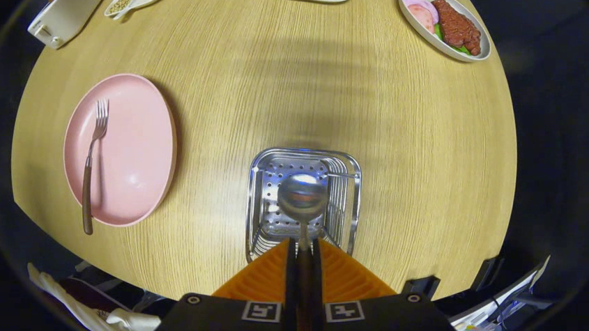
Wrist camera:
Input: What is the depth value of the surface at [426, 268], in centimetres? A rough figure will do.
Output: about 24cm
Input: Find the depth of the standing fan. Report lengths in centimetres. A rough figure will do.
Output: I can't spot any standing fan.
Input: Point to the pink plate, then give the depth in centimetres.
Output: [131, 162], 23cm
Input: depth from camera for the round table seen at [272, 72]
Report lengths in centimetres. A rough figure will do.
Output: about 25cm
Input: Tell me which of the surface at [128, 86] and the surface at [471, 124] sits nearer to the lens.
Output: the surface at [128, 86]
